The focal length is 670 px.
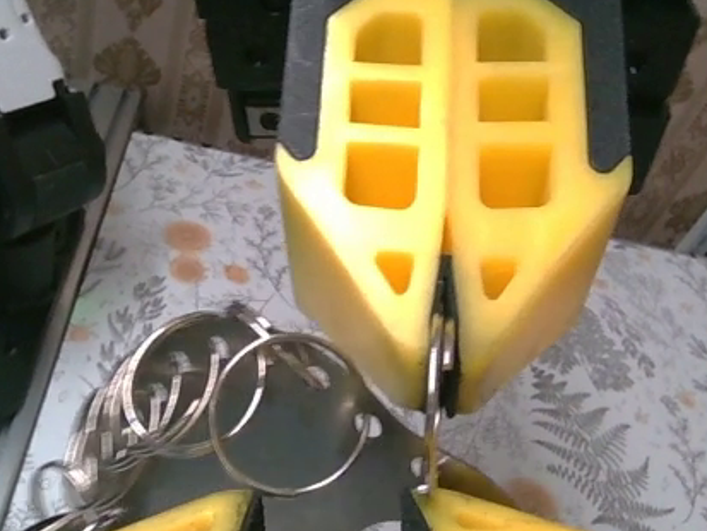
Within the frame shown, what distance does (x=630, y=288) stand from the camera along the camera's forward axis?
709mm

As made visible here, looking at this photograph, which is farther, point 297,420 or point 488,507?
point 297,420

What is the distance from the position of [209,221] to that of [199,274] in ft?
0.225

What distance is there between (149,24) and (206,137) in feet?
0.442

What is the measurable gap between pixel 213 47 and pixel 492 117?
6.9cm

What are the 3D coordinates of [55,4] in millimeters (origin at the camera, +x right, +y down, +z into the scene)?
(-287, -251, 628)

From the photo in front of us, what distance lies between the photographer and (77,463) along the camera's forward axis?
36.2 centimetres

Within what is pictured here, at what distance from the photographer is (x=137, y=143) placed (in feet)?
2.051

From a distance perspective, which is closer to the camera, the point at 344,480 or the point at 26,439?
the point at 26,439

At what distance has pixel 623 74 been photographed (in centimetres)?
9.9

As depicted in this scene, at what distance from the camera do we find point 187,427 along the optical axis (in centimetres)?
38.7

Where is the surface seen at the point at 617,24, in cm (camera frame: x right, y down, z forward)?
(4.0, -3.7, 10.3)

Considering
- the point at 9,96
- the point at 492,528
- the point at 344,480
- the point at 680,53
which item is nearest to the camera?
the point at 492,528

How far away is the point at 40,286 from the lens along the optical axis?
41.9 centimetres

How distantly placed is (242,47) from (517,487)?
40.1 centimetres

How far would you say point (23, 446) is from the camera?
14.53 inches

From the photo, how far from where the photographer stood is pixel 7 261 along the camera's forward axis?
15.25 inches
